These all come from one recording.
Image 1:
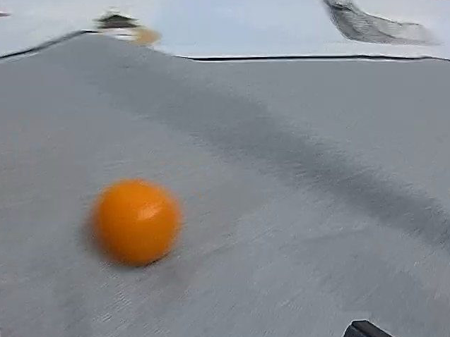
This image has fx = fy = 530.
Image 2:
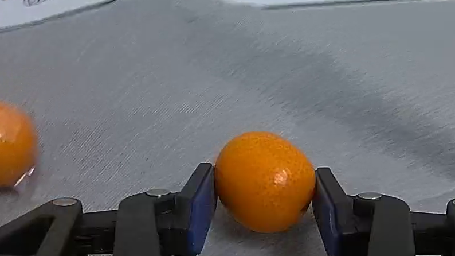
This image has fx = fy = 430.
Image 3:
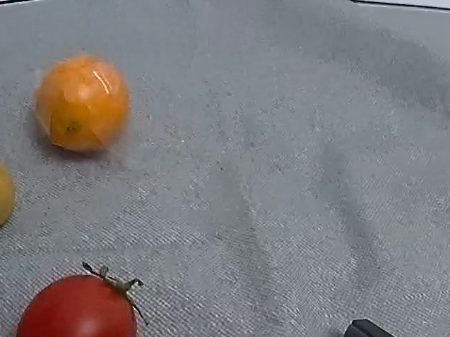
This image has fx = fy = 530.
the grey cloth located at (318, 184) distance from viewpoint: 19.1cm
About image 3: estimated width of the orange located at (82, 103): 3.7cm
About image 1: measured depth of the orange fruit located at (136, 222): 21.0cm
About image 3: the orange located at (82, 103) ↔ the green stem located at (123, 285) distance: 8.1cm
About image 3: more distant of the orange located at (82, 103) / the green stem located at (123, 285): the orange
